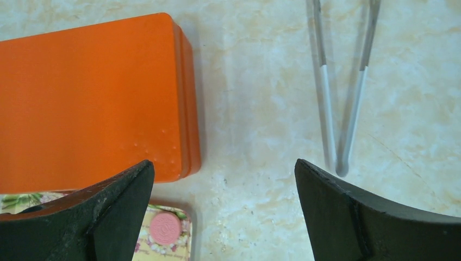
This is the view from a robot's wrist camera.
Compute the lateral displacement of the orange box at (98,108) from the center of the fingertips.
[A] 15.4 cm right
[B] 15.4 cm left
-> [B]
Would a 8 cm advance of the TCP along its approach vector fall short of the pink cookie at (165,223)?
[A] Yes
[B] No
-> [B]
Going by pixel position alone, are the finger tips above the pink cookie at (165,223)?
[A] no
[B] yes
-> [B]
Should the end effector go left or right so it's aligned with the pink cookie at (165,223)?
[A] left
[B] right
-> [A]
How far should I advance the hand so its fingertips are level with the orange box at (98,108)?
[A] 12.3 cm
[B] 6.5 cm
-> [A]
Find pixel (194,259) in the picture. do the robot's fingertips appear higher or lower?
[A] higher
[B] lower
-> [A]
